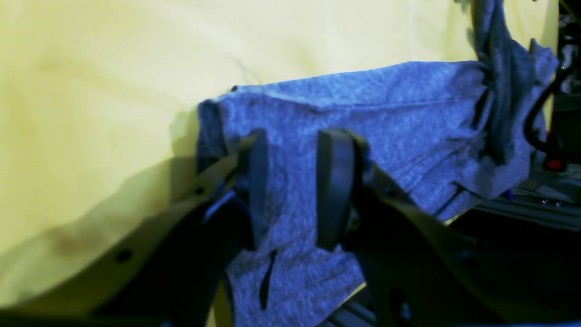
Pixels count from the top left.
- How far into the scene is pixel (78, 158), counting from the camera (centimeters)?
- roughly 12.0 cm
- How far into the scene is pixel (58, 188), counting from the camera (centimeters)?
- roughly 11.8 cm
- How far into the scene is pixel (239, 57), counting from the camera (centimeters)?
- roughly 15.6 cm
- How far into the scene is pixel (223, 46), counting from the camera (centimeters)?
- roughly 15.0 cm
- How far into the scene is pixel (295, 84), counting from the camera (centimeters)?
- roughly 17.8 cm
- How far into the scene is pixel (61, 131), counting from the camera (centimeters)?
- roughly 11.6 cm
